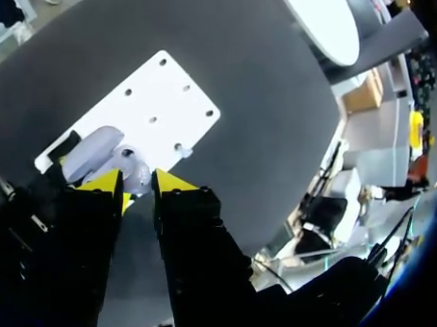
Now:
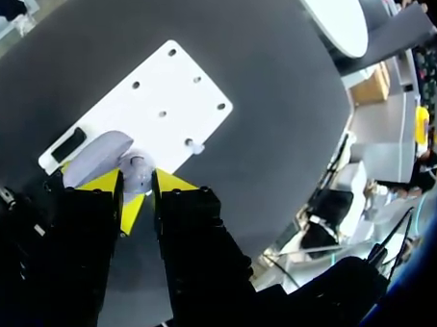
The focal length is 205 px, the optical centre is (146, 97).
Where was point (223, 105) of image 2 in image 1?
[211, 112]
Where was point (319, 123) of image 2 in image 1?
[307, 130]
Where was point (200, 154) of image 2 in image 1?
[189, 158]
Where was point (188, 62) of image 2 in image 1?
[178, 71]
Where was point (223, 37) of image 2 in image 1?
[212, 48]
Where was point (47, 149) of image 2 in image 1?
[43, 151]
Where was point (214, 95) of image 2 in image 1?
[202, 103]
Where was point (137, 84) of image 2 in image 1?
[129, 91]
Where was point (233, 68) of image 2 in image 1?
[221, 77]
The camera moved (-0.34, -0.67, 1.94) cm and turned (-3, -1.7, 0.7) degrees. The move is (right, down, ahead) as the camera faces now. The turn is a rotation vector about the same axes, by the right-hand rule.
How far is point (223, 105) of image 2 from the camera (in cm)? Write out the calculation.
In image 1: (211, 112)
Lens distortion: small
Without the rotation = (211, 112) rotated by (3, 1.7, -0.7) degrees = (218, 100)
Disparity in x = 218 - 223 = -5 px, too small to triangulate
Depth by eye ≈ 31.8 cm
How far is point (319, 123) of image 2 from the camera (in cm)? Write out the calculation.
In image 1: (307, 130)
Lens distortion: too large to triangulate
Depth by eye ≈ 34.1 cm
